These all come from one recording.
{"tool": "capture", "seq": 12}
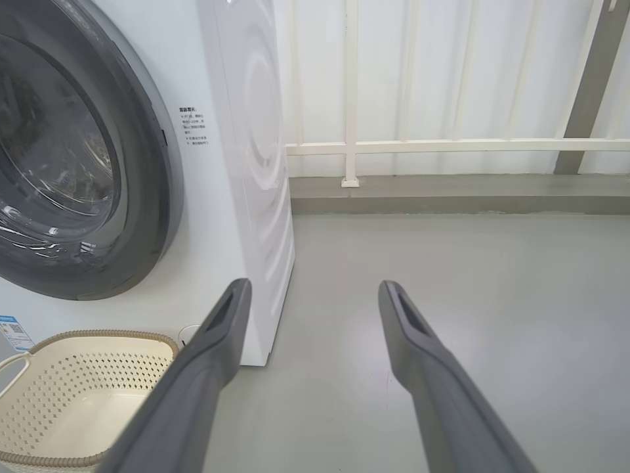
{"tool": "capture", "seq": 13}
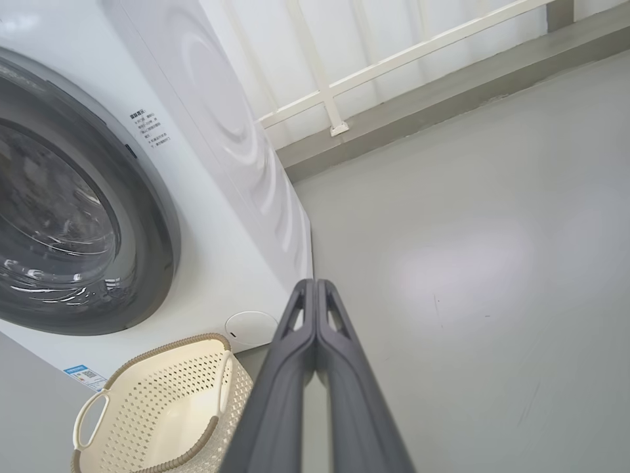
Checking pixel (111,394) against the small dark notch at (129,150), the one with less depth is the small dark notch at (129,150).
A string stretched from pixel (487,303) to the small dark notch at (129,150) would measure 57.0 centimeters.
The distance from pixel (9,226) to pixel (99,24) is 41.5 centimeters.
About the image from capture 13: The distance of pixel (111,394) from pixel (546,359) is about 70.2 centimeters.
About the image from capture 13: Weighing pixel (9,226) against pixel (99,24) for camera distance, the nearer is pixel (99,24).
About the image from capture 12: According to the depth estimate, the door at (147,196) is 39.2 centimeters from the camera.
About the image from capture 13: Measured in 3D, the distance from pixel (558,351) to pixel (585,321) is 6.2 centimeters.
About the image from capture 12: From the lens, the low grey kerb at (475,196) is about 114.0 centimeters away.
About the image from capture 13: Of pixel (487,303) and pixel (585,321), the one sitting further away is pixel (487,303).
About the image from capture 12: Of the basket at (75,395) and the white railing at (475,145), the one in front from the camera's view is the basket.
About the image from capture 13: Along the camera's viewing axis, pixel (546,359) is 43.8 centimeters out.
